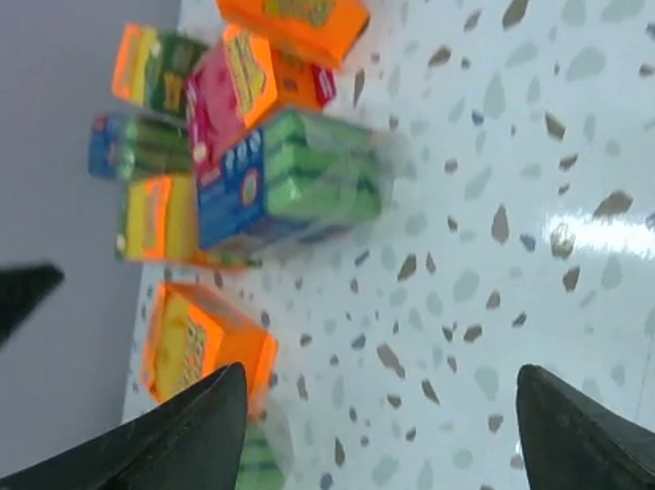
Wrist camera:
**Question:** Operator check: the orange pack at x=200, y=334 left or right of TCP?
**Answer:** Left.

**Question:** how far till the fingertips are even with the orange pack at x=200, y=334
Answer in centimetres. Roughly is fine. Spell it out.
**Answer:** Twenty-two centimetres.

